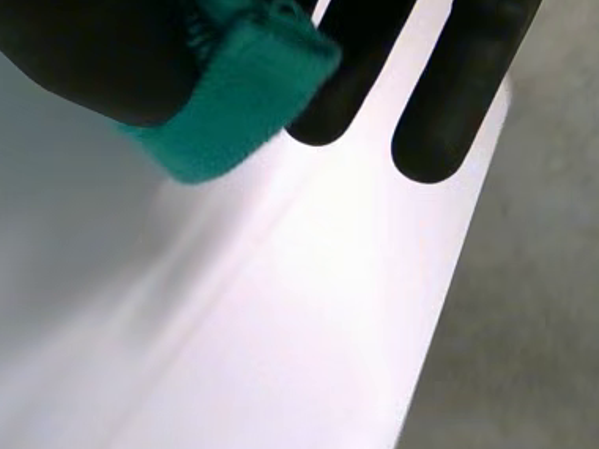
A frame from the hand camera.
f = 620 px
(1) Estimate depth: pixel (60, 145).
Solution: The camera is 9.1 inches from pixel (60, 145).
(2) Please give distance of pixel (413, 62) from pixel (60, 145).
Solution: About 13.4 inches apart.
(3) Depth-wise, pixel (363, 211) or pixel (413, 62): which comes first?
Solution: It looks like pixel (363, 211) is nearer.
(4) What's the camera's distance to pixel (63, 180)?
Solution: Its depth is about 9.0 inches.
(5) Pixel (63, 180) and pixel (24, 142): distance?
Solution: About 0.8 inches apart.
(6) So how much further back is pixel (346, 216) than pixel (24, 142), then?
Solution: Pixel (346, 216) is farther by 5.5 inches.
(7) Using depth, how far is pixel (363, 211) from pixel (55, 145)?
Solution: Just about 7.7 inches.
